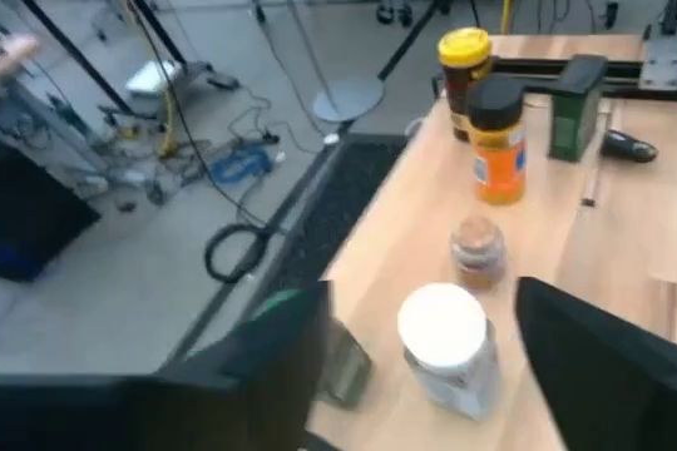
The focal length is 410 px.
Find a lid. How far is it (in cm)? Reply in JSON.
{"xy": [464, 45], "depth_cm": 38.3}
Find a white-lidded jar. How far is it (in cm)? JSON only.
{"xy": [444, 323], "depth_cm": 21.7}
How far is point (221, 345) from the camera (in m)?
0.069
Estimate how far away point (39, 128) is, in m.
2.258
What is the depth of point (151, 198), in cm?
207.6
